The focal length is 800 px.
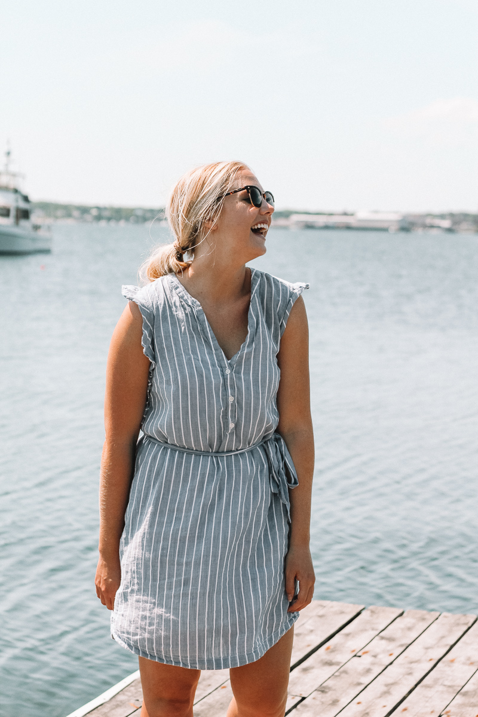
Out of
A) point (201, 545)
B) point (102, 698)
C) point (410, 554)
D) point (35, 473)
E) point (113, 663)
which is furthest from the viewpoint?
point (35, 473)

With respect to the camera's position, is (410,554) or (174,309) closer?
(174,309)

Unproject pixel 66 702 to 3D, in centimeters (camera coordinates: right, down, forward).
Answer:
(-103, 206, 476)

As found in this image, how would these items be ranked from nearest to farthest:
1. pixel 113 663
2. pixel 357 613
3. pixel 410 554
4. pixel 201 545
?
1. pixel 201 545
2. pixel 357 613
3. pixel 113 663
4. pixel 410 554

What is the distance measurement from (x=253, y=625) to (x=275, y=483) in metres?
0.39

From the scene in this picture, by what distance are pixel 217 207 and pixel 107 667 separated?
3853 mm

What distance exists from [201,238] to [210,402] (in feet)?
1.58

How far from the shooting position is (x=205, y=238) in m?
2.25

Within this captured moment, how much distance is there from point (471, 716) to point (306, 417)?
1.71 metres

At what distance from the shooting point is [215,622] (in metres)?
2.16

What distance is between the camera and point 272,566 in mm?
2244

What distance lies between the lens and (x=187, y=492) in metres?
2.14

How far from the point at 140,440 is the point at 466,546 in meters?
5.32

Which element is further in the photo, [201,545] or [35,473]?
[35,473]

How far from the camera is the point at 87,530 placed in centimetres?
701

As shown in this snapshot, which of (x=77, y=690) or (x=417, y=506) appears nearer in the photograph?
(x=77, y=690)

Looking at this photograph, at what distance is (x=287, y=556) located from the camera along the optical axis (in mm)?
2307

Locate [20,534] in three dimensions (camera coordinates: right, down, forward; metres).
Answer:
(-1.89, 1.53, 6.90)

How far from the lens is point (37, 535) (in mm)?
6875

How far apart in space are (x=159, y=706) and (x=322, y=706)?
137cm

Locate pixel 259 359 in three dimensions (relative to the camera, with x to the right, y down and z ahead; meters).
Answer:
(0.06, 0.00, 2.23)

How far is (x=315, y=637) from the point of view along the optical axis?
400 centimetres

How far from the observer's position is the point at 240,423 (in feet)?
7.15
